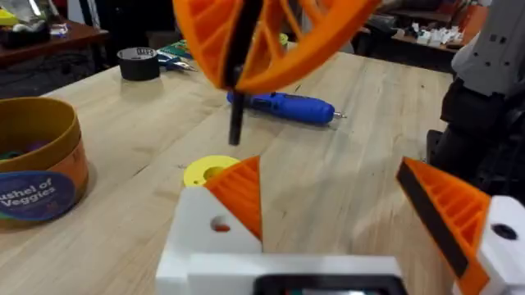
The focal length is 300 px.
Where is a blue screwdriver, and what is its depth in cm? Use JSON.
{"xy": [303, 109], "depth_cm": 54.3}
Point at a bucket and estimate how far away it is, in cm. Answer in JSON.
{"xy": [43, 155], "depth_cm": 29.6}
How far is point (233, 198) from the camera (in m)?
0.152
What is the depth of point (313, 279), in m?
0.099
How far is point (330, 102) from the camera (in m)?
0.647
